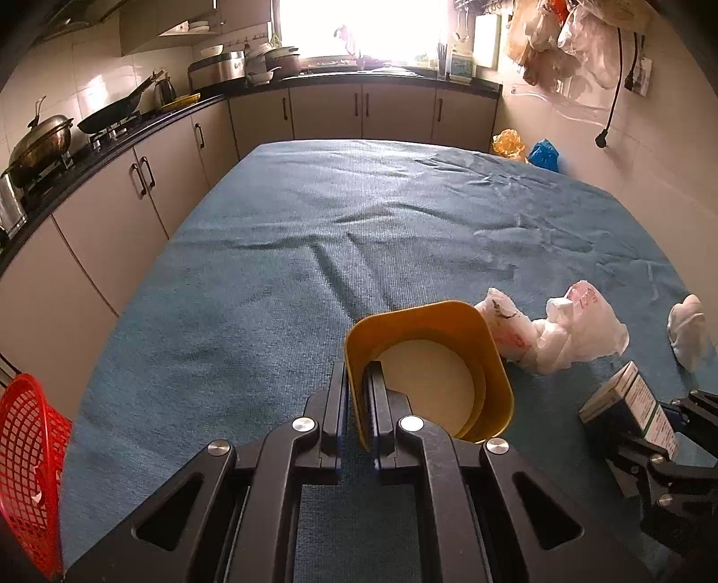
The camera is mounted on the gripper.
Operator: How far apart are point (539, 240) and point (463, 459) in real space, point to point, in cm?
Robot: It comes to 24.0 cm.
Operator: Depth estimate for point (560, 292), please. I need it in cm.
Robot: That's 17.8 cm.
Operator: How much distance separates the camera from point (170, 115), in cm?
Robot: The depth is 72.7 cm.
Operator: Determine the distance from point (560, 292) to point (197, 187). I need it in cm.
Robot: Close to 135.0 cm.
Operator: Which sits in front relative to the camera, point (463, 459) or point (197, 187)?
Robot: Point (463, 459) sits closer.
